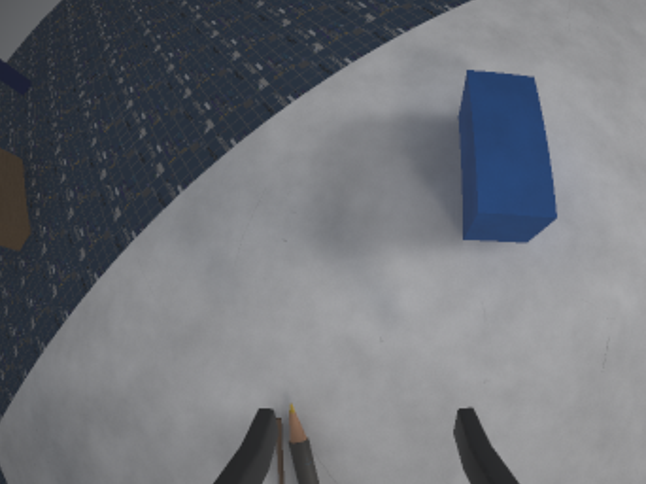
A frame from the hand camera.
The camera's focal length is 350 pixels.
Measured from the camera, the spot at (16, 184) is 147.2cm away.
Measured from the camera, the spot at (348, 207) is 23.6cm away.
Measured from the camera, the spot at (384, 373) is 20.3cm away.
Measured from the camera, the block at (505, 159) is 16.7cm away.
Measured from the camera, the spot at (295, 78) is 120.0cm away.
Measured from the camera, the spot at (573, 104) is 21.7cm away.
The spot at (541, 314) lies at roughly 18.8cm from the camera.
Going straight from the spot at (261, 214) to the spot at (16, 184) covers 213.1cm.
